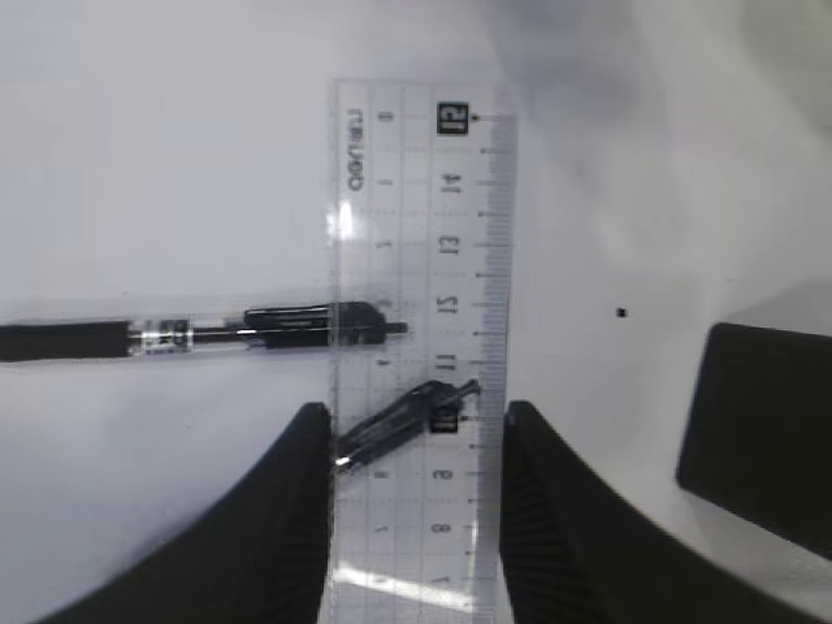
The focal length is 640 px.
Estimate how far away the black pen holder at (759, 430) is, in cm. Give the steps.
Physical size ≈ 7.3 cm
Edge pixels: (753, 522), (776, 330)
Apparent size = √((776 − 753)² + (522 − 330)²) = 193 px
Depth = focal length × physical size ÷ apparent size = 640 × 7.3 ÷ 193 = 24.2 cm
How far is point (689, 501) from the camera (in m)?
0.283
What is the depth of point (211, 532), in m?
0.077
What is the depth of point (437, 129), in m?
0.104
